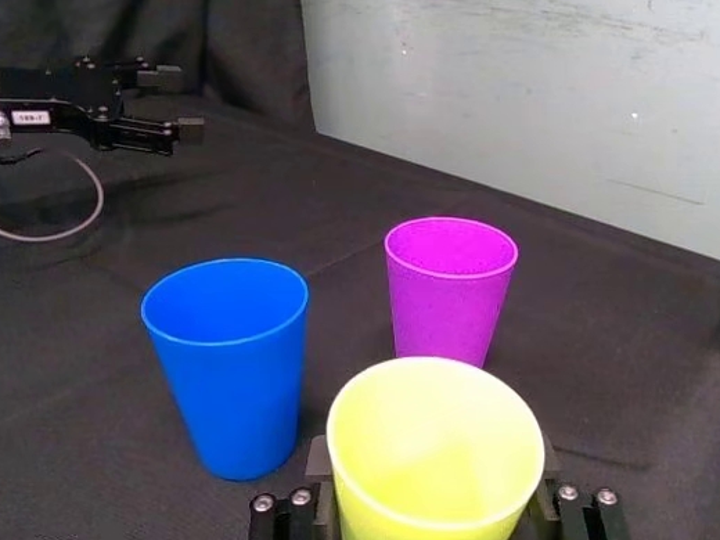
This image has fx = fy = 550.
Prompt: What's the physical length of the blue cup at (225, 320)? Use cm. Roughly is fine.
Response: 9 cm

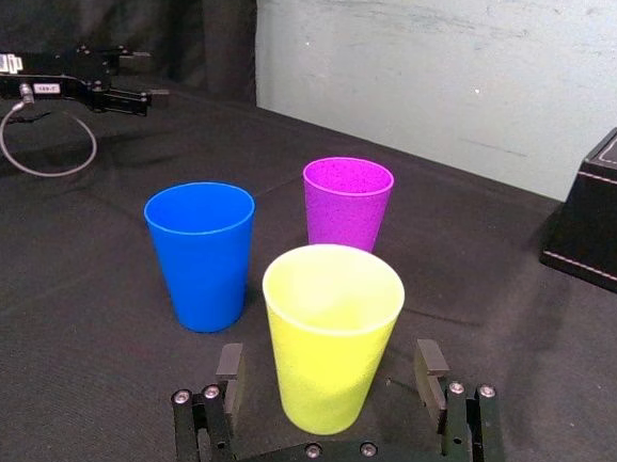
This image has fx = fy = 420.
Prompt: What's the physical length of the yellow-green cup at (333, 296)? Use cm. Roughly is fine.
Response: 9 cm

